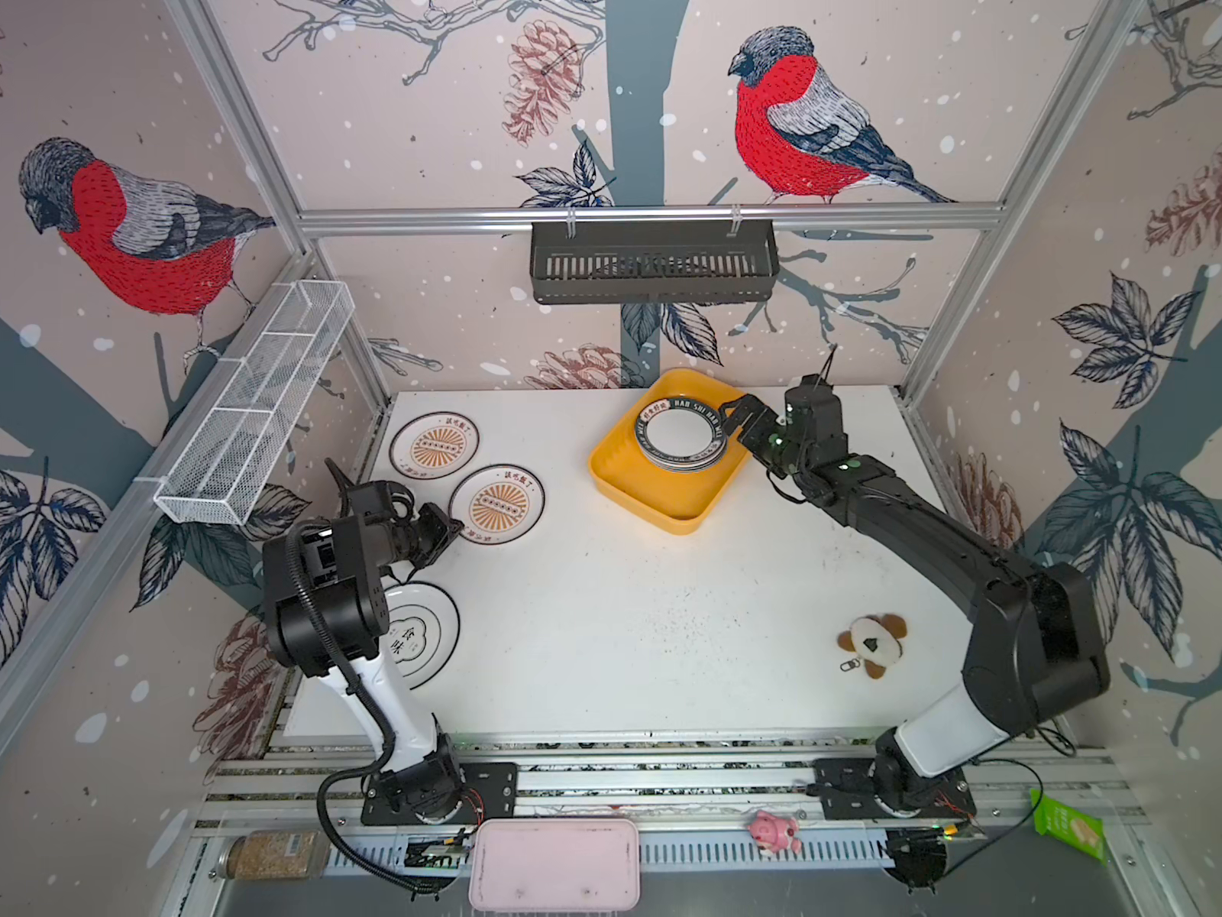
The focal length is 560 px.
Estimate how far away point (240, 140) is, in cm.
82.4
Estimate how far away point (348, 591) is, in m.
0.52
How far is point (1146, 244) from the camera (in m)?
0.69
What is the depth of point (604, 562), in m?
0.97
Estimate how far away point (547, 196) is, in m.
0.94
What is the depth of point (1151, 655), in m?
0.69
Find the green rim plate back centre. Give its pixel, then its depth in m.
(670, 465), 1.051 m
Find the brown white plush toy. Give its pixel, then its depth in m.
(876, 640), 0.845 m
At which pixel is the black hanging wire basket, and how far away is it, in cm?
(596, 263), 95.2 cm
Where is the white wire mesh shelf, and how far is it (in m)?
(234, 435), 0.750 m
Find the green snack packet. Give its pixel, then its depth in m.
(1087, 833), 0.703 m
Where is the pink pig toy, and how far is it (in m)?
(771, 835), 0.688 m
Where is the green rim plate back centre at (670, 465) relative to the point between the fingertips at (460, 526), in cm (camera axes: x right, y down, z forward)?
38.6, -11.0, 3.9
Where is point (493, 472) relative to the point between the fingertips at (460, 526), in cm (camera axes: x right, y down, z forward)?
4.2, -9.5, 7.2
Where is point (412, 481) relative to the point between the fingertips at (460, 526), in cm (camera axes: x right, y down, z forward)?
-11.1, -7.8, 5.9
